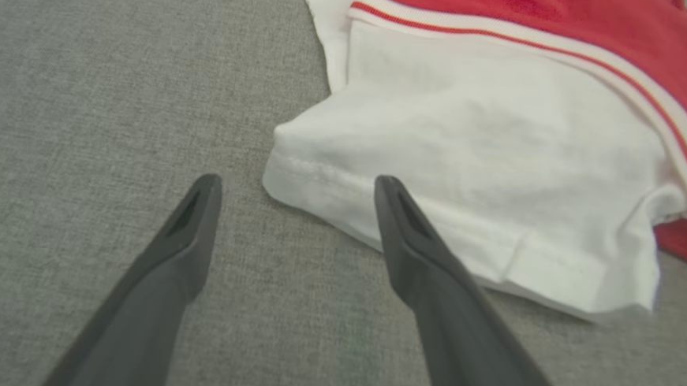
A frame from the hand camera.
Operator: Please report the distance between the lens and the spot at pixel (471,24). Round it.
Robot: Somewhere near 0.16 metres.
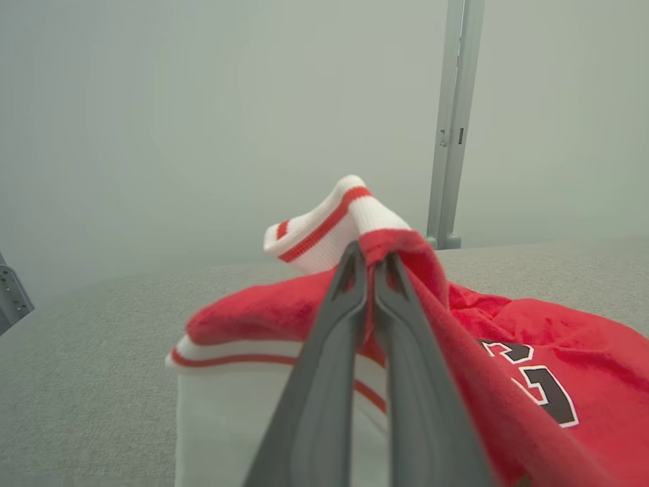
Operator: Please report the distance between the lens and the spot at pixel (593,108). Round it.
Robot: Somewhere near 0.68 metres.
